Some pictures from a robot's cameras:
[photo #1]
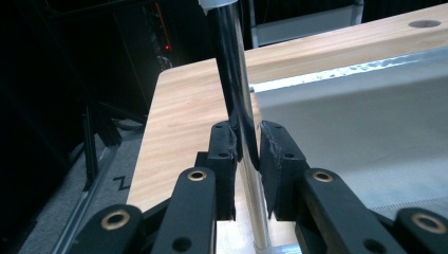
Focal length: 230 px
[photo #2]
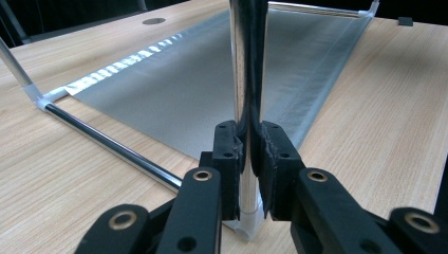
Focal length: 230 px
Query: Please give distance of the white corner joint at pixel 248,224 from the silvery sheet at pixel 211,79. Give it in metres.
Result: 0.198
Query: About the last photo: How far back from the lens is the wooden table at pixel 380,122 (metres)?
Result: 0.205
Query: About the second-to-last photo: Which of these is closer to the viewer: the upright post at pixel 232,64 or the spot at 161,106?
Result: upright post at pixel 232,64
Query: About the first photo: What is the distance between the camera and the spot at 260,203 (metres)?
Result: 0.129
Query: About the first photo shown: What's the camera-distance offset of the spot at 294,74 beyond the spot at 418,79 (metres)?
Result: 0.082
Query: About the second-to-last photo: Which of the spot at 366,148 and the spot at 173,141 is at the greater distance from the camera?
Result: spot at 173,141
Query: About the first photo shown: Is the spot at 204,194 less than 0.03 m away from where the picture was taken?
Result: no
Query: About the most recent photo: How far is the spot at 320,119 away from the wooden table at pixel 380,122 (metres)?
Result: 0.052
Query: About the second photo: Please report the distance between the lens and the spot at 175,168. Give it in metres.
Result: 0.176
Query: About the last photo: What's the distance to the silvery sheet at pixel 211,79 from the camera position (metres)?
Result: 0.280
